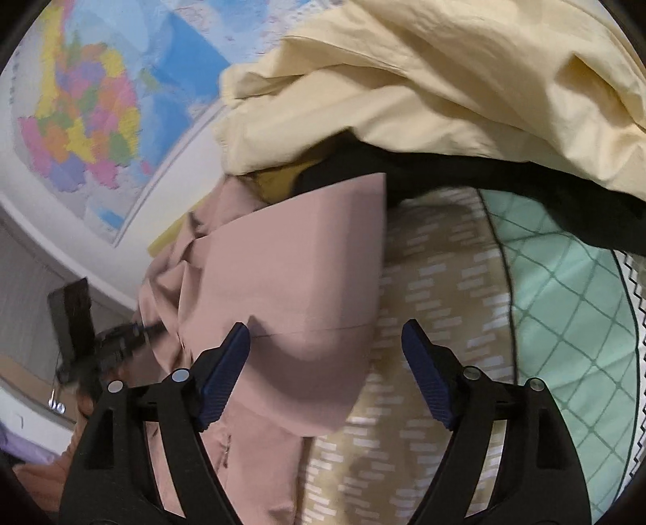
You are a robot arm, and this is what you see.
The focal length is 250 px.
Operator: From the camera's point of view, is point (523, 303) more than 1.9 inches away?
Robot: yes
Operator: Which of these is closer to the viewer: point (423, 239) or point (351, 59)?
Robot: Looks like point (351, 59).
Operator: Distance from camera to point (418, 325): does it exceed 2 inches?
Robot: yes
